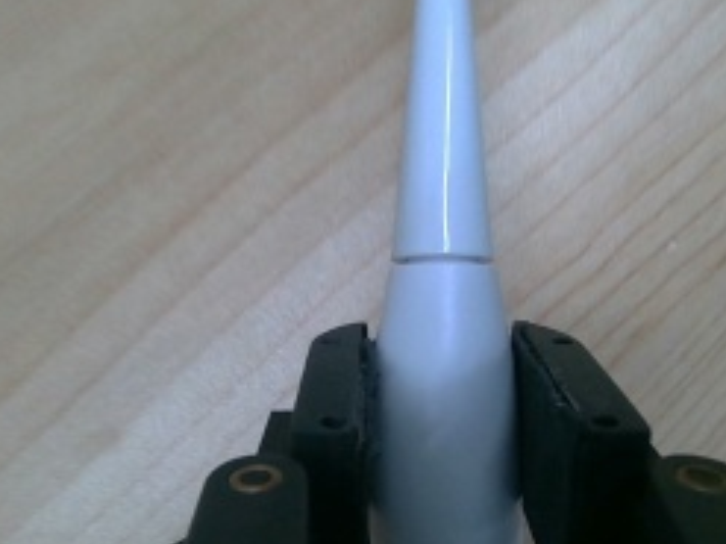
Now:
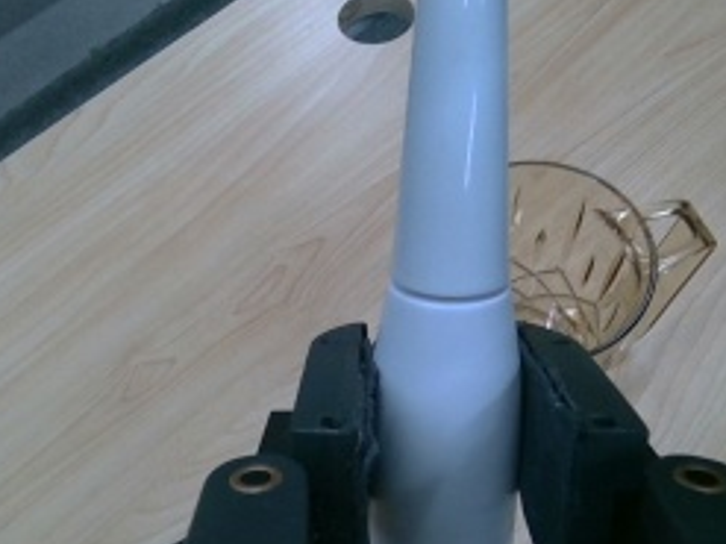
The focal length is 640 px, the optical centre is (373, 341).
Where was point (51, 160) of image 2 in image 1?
out of view
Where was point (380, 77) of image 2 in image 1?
out of view
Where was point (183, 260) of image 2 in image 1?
out of view
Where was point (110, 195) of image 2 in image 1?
out of view
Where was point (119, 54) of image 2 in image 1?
out of view
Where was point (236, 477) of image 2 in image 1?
on the gripper
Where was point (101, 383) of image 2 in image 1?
out of view
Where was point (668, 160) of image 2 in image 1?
out of view
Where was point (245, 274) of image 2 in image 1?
out of view
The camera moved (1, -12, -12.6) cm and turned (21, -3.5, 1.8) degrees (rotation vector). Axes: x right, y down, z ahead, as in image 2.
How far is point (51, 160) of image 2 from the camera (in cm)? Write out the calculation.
Same point in image 1: out of view, so can't triangulate
Estimated depth: about 38.3 cm
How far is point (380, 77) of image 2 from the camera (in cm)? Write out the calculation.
Same point in image 1: out of view, so can't triangulate
Estimated depth: about 38.4 cm
